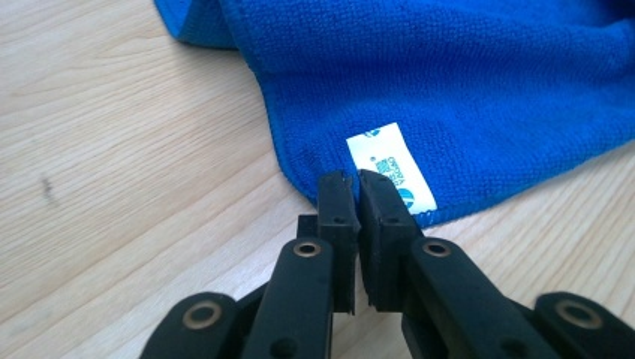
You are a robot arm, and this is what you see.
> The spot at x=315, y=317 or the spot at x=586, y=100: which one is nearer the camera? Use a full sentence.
Of the spot at x=315, y=317 and the spot at x=586, y=100, the one in front from the camera's view is the spot at x=315, y=317.
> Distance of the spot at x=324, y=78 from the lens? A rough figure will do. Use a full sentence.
Looking through the camera, the spot at x=324, y=78 is about 12 cm away.
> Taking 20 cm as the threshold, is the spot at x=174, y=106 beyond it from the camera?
No
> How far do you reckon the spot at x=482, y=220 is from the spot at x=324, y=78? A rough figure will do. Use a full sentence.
The 3D distance between the spot at x=482, y=220 and the spot at x=324, y=78 comes to 8 cm.
